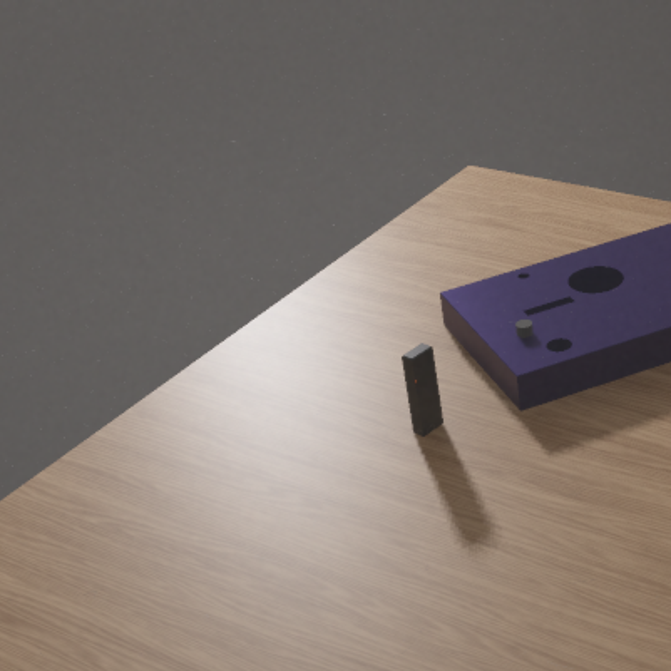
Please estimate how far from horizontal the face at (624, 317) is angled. about 0°
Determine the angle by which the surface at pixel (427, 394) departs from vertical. about 0°
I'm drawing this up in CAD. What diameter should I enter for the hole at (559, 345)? about 1.8 centimeters
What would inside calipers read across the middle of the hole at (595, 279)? about 4.1 centimeters
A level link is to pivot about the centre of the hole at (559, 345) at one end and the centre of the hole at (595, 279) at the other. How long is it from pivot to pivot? about 9.3 centimeters
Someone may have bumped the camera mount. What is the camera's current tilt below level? about 29°
